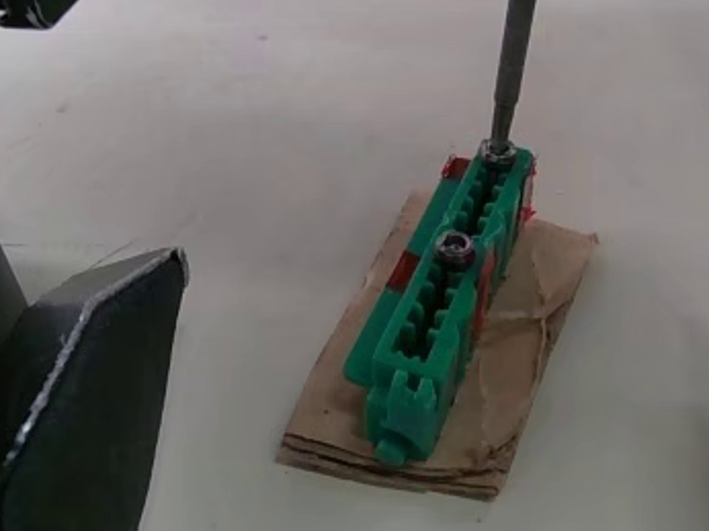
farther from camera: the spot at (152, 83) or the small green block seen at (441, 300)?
the spot at (152, 83)
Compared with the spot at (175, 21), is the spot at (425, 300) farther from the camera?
no
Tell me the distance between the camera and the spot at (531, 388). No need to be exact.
around 4 inches
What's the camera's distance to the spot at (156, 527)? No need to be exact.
around 4 inches
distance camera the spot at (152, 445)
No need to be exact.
around 4 inches
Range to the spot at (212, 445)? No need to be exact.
around 4 inches
